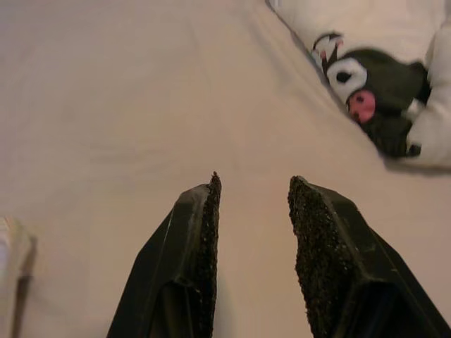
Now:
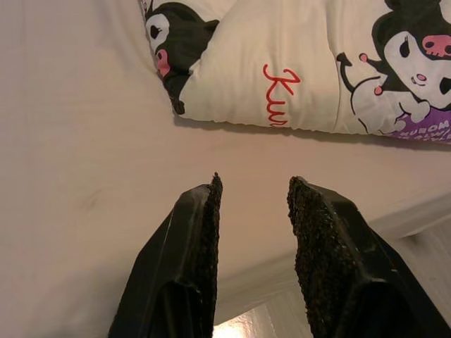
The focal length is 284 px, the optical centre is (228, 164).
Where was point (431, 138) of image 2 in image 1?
out of view
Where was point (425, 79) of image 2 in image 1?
out of view
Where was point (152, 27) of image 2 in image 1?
[340, 72]
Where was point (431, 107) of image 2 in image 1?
out of view
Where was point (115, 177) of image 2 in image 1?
hidden
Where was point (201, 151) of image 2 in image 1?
[437, 202]
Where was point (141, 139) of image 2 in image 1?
[360, 187]
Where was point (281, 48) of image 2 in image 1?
out of view
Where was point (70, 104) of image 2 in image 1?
[270, 150]
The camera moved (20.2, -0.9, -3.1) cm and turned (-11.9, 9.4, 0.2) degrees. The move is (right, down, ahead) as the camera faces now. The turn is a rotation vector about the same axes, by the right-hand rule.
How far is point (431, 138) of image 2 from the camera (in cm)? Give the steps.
Match in image 1: out of view, so can't triangulate
Depth: about 38.0 cm
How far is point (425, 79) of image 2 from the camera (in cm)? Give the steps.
Match in image 1: out of view, so can't triangulate
Depth: about 34.1 cm
